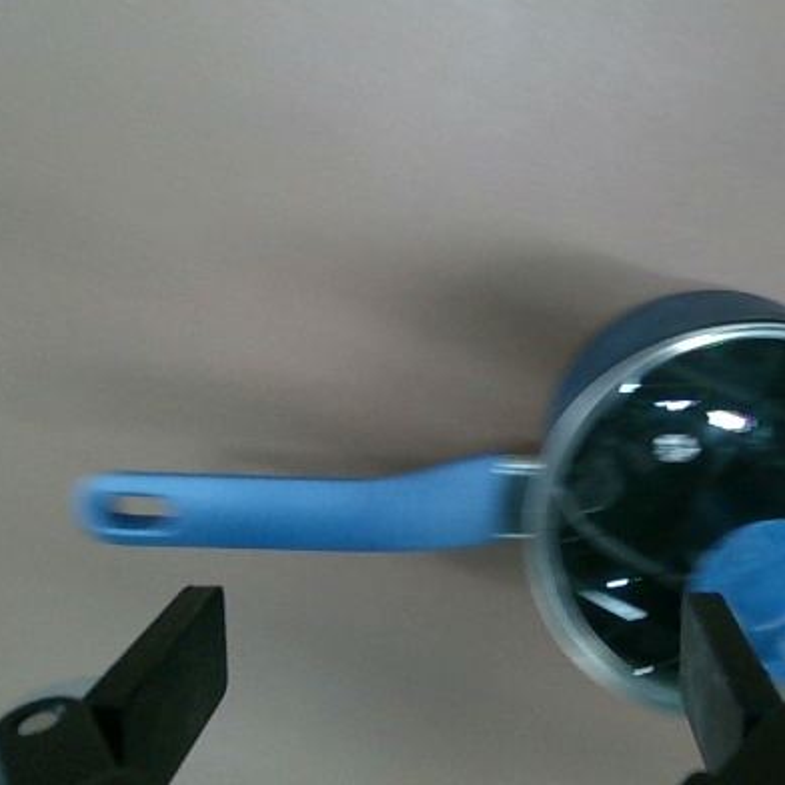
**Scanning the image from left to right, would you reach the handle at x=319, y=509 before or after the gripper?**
before

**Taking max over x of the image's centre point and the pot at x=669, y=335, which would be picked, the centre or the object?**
the object

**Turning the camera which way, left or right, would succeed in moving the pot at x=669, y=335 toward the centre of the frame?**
right

